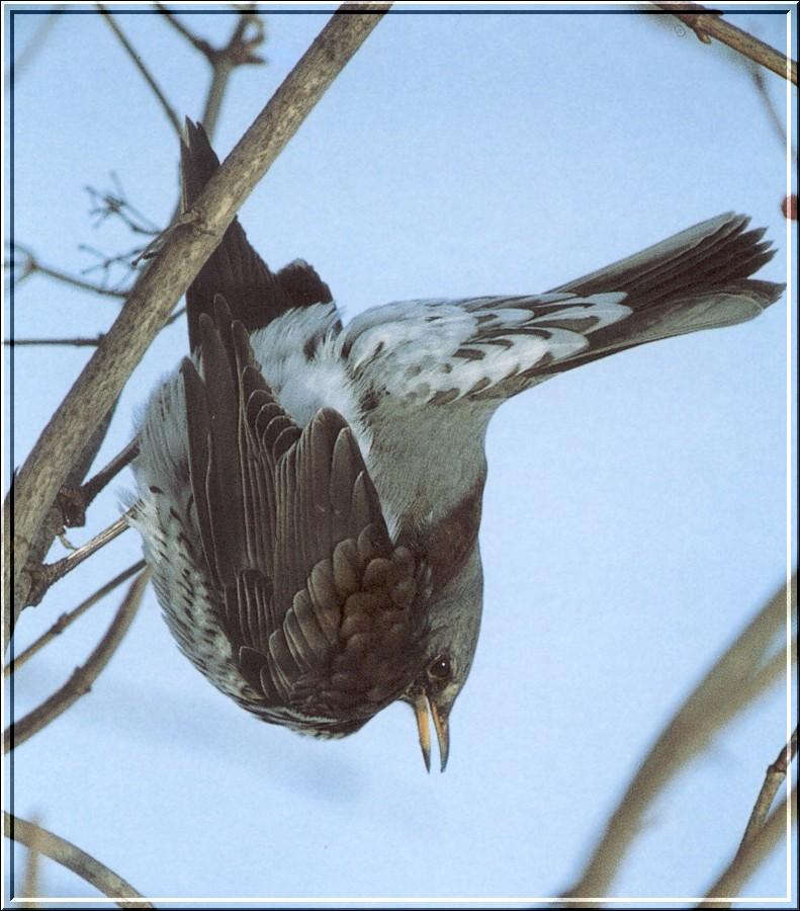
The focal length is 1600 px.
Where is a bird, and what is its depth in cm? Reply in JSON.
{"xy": [367, 460], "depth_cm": 45.0}
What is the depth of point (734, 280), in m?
0.46
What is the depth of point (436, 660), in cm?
46.9
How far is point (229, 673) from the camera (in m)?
0.46
